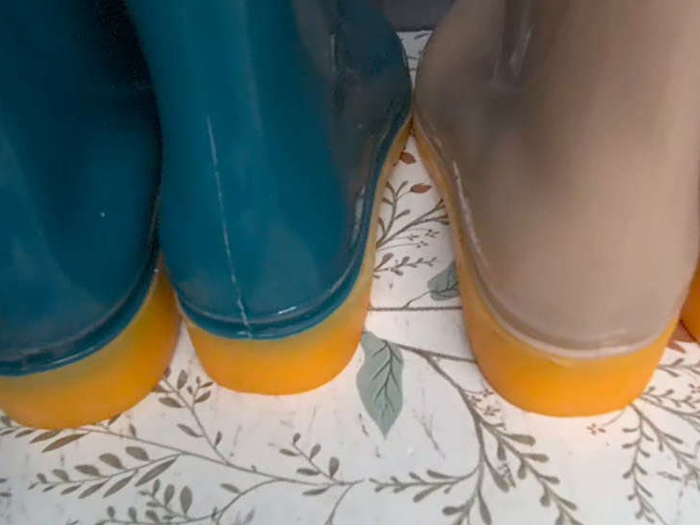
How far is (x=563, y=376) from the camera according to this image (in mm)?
169

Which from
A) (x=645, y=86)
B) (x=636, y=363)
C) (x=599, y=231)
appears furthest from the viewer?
(x=636, y=363)

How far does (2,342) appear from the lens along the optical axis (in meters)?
0.167

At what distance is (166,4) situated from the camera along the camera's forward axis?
128 millimetres

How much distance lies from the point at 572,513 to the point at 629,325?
1.90 inches

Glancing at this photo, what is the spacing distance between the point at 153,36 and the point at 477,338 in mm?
114

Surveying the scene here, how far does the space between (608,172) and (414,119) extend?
163 mm

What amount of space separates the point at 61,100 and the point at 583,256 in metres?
0.123

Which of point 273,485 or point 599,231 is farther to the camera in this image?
point 273,485

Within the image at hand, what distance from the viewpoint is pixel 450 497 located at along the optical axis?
0.166 meters

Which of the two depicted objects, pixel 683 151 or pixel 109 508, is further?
pixel 109 508

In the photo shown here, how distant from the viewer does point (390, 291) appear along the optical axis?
0.752 feet

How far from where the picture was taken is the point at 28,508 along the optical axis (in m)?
0.175

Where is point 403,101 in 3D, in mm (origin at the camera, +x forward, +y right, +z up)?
(287, 24, 64)

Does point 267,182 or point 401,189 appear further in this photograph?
point 401,189

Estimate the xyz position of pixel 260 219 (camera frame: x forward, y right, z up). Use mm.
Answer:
(156, -21, 9)

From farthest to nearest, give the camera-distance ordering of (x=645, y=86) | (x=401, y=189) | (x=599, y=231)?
(x=401, y=189) → (x=599, y=231) → (x=645, y=86)

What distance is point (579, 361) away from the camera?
6.45 inches

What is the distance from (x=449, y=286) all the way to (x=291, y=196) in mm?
90

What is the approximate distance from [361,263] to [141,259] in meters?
0.062

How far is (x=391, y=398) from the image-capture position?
19.2 cm

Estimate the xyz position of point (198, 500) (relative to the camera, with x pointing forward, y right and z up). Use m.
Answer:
(0.172, -0.041, -0.061)

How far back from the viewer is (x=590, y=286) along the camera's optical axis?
150 millimetres
